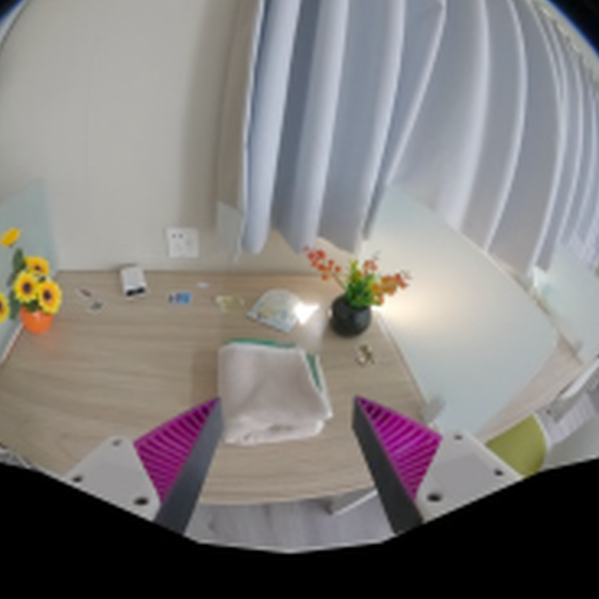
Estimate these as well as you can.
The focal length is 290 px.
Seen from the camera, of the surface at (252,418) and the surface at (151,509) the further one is the surface at (252,418).
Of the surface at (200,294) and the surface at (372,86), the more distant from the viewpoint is the surface at (200,294).
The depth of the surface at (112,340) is 52.5cm.
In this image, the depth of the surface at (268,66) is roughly 38.5cm.
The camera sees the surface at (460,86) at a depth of 48.3cm.
